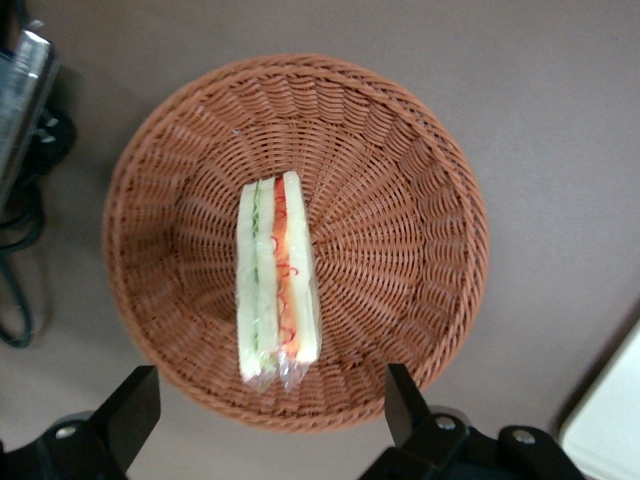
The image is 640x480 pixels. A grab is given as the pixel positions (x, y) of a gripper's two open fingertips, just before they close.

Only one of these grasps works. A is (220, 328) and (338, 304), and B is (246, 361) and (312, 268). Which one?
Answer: A

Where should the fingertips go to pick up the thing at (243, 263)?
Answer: [[228, 324], [329, 299]]

